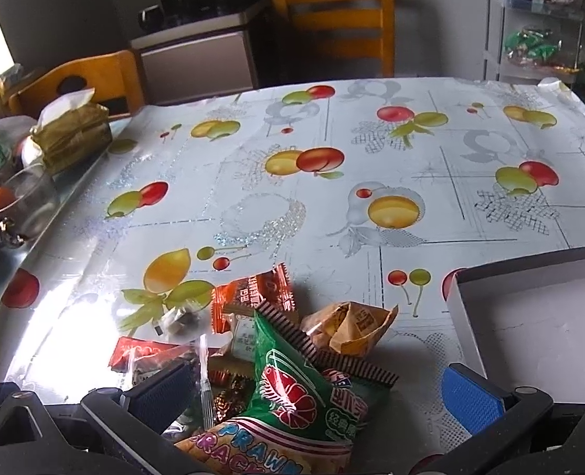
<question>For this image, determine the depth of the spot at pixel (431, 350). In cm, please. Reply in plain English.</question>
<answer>Somewhere near 27.5 centimetres.</answer>
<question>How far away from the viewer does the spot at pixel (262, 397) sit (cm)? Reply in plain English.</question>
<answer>Looks like 20.1 centimetres.</answer>
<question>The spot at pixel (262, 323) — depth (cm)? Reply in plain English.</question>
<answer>24.2 centimetres, roughly.</answer>
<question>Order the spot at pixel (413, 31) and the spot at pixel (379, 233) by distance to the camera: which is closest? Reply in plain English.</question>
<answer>That's the spot at pixel (379, 233).</answer>
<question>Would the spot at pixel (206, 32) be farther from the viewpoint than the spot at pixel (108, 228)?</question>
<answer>yes</answer>
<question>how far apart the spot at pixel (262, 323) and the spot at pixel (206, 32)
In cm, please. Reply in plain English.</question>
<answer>roughly 113.1 centimetres</answer>
